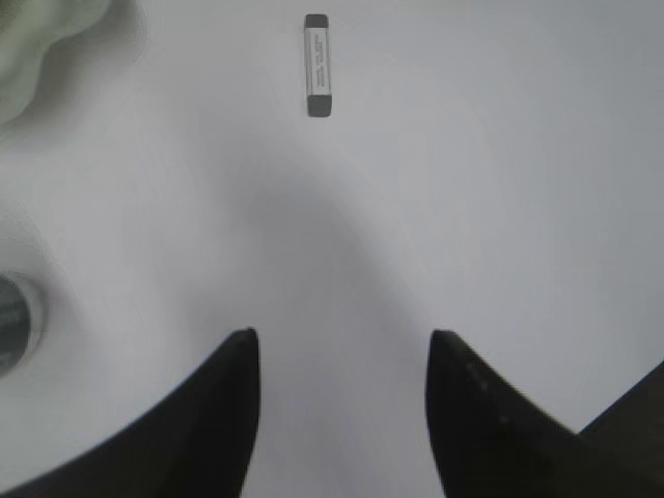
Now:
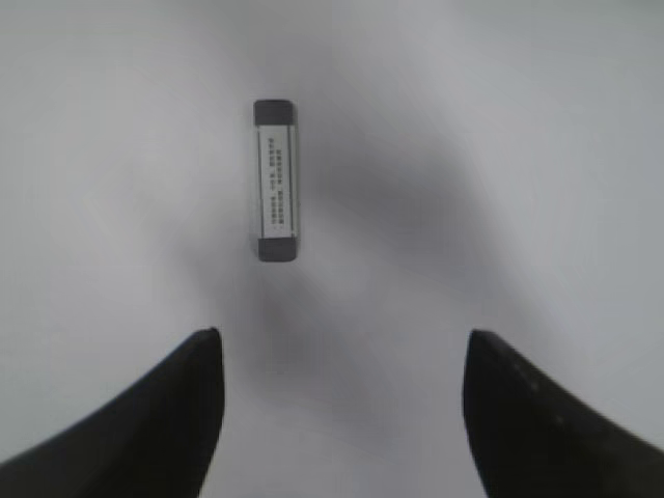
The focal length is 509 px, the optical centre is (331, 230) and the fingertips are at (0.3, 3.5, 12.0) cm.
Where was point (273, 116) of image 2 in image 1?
[317, 22]
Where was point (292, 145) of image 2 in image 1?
[328, 40]
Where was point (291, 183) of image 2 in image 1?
[328, 62]
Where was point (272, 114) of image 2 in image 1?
[316, 21]
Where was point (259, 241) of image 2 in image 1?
[309, 98]
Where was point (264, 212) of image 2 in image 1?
[312, 78]
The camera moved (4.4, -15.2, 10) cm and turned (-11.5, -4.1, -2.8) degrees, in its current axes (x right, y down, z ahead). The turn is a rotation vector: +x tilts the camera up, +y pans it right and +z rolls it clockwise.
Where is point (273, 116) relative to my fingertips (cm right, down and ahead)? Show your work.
Same point in image 1: (317, 22)
Lens distortion: small
With the camera's turn undone = (317, 22) rotated by (11.5, 4.1, 2.8) degrees = (368, -110)
Shift in y = -110 - 116 = -226 px
Pixels from centre = -110 - 230 = -340 px
Depth = (focal length × move down - pixels from centre × move ahead) / shift = (509 × (-15.2) - (-340) × 10) / (-226) = (-7736.8 - (-3400)) / (-226) = -4336.8 / (-226) = 19.2 cm
Right of the camera = (x - centre x) × depth / focal length = (273 - 331) × 19.2 / 509 = -2.2 cm
Down from the camera = (y - centre y) × depth / focal length = (116 - 230) × 19.2 / 509 = -4.3 cm
From the fingertips = (right, down, depth) - fingertips = (-2.2, -4.3, 19.2) - (0.3, 3.5, 12.0) = (-2.5, -7.8, 7.2) cm
If I closed now, would that point be between the fingertips? no
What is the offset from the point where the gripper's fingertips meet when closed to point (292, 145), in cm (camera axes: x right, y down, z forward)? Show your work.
Same point in image 1: (328, 40)
Lens distortion: small
With the camera's turn undone = (328, 40) rotated by (11.5, 4.1, 2.8) degrees = (379, -87)
Shift in y = -87 - 145 = -232 px
Pixels from centre = -87 - 230 = -317 px
Depth = (focal length × move down - pixels from centre × move ahead) / shift = (509 × (-15.2) - (-317) × 10) / (-232) = (-7736.8 - (-3170)) / (-232) = -4566.8 / (-232) = 19.7 cm
Right of the camera = (x - centre x) × depth / focal length = (292 - 331) × 19.7 / 509 = -1.5 cm
Down from the camera = (y - centre y) × depth / focal length = (145 - 230) × 19.7 / 509 = -3.3 cm
From the fingertips = (right, down, depth) - fingertips = (-1.5, -3.3, 19.7) - (0.3, 3.5, 12.0) = (-1.8, -6.8, 7.7) cm
If I closed now, would that point be between the fingertips? no
